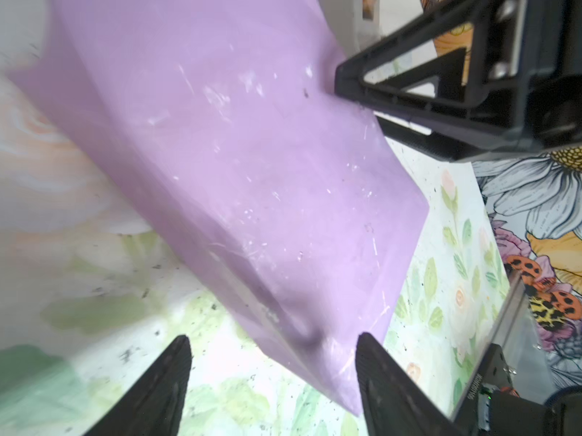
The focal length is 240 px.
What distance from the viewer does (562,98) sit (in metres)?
0.107

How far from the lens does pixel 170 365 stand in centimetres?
7.6

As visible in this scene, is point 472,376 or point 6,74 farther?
point 472,376

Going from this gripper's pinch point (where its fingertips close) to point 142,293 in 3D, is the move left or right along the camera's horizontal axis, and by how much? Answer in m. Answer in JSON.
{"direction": "left", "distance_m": 0.080}

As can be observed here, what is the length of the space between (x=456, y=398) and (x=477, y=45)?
38.1 centimetres

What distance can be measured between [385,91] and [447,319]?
1.082 ft

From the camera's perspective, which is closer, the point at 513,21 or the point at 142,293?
the point at 513,21

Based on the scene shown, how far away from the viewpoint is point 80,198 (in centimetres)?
12.8

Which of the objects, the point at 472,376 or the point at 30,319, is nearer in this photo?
the point at 30,319

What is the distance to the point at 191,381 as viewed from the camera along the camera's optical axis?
150mm

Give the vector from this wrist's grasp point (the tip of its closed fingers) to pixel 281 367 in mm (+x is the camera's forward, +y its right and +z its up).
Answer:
(92, -1, -57)

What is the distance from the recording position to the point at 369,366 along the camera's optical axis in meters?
0.088

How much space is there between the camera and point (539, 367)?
52.1 centimetres

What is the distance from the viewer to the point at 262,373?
0.586ft

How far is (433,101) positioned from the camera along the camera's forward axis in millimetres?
112

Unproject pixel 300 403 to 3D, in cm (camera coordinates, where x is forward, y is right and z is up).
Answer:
(19.4, 0.6, -13.3)

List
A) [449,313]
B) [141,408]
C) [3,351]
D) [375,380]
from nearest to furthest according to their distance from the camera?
1. [141,408]
2. [375,380]
3. [3,351]
4. [449,313]

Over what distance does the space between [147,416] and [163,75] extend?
0.101 metres

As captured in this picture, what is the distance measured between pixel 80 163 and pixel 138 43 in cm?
8.4

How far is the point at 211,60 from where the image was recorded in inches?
3.76

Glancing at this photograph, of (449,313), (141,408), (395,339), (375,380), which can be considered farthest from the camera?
(449,313)

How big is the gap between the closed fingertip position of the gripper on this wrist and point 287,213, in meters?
0.053

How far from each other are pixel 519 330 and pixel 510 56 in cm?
58.1

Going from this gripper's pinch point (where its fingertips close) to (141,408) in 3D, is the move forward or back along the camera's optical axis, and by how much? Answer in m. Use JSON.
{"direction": "back", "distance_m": 0.034}

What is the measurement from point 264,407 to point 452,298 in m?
0.308

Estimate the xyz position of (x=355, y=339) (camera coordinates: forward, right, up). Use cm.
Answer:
(12.2, 3.0, -5.4)

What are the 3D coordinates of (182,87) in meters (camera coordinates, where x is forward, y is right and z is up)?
(0.089, -0.041, 0.046)
